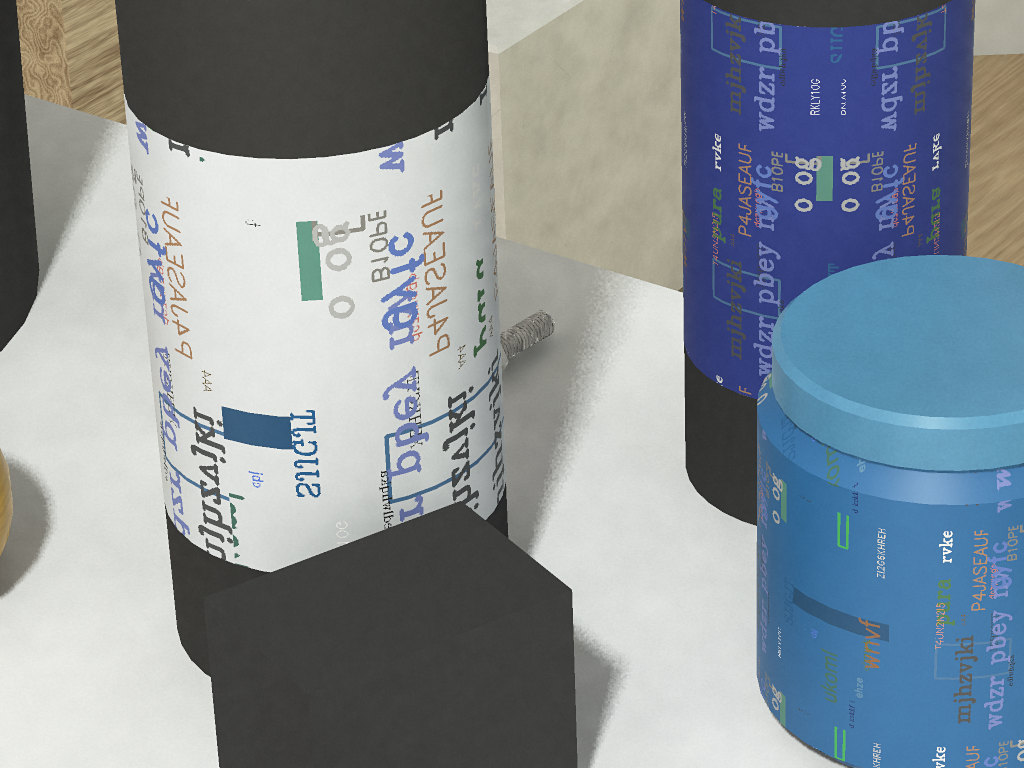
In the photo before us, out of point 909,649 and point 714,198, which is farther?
point 714,198

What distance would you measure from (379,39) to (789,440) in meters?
0.135

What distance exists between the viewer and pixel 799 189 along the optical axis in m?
0.905

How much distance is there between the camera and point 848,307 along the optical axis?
0.853m

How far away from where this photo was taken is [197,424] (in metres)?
0.867

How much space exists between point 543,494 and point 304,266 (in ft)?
0.555

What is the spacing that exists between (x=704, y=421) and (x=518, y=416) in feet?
0.243

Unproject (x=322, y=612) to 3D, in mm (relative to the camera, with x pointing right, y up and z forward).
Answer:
(-44, -53, 821)

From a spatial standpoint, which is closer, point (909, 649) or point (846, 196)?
point (909, 649)

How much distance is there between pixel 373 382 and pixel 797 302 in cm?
10.4

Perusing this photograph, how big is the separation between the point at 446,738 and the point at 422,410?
3.34 inches

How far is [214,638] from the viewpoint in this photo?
32.68 inches

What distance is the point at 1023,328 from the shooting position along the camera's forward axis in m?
0.841

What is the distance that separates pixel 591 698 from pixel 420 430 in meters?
0.086

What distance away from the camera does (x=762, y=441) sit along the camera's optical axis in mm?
846

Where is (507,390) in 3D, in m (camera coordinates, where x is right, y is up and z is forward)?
(-0.001, -0.002, 1.030)

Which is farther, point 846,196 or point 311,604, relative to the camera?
point 846,196

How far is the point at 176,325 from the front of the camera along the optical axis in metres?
0.857

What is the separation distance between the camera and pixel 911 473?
0.816 meters

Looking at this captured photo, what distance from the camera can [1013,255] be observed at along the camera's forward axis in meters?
3.037

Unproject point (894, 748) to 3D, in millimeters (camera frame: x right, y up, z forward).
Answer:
(92, -87, 850)
